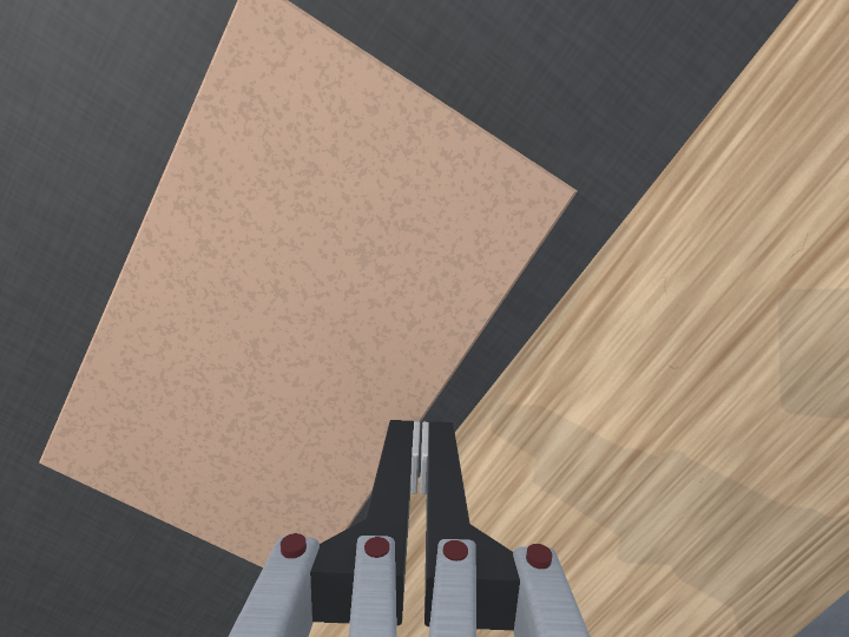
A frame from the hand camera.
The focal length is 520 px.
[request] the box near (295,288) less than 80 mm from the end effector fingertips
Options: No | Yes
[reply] Yes
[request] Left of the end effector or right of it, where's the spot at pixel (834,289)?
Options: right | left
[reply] right
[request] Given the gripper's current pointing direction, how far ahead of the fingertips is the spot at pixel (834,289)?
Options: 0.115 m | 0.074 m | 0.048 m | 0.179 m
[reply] 0.048 m
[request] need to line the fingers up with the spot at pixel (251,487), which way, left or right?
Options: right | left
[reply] left
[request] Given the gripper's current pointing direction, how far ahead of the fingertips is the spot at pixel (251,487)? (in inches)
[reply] 0.3 in
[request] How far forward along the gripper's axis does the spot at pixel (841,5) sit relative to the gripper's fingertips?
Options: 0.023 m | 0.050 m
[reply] 0.050 m
